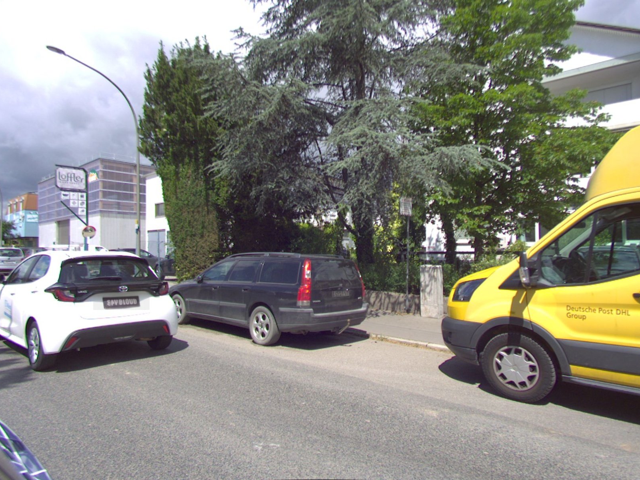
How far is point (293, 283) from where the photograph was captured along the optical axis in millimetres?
6107

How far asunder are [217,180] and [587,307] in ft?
36.7

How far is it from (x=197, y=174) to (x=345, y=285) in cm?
910

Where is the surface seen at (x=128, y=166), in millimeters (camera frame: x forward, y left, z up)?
(51956, 24946, 9334)

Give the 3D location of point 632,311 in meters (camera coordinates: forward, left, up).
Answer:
(3.45, -2.71, -0.61)

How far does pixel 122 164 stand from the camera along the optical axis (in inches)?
2017

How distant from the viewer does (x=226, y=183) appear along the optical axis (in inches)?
497

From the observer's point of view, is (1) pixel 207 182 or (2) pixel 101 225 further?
(2) pixel 101 225

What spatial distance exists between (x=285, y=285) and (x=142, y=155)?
38.3ft

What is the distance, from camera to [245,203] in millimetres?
12786

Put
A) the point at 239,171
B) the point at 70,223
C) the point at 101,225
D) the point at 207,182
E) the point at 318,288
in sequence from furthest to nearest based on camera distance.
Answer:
the point at 70,223 > the point at 101,225 > the point at 207,182 > the point at 239,171 > the point at 318,288

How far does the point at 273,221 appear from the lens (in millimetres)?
15151

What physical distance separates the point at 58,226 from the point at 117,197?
17.7 meters

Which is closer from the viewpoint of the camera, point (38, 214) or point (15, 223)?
point (38, 214)

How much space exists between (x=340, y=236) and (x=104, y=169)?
141 feet

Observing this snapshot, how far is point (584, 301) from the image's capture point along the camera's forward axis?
3.66m

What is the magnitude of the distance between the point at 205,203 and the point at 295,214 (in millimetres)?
3517

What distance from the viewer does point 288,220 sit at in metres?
15.6

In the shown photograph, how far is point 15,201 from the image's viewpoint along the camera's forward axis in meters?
78.1

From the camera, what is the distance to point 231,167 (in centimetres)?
989

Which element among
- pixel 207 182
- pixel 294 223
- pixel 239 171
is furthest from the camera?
pixel 294 223

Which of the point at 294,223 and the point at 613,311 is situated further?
the point at 294,223

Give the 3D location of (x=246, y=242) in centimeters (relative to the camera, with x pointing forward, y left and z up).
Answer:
(1455, 270, -7)
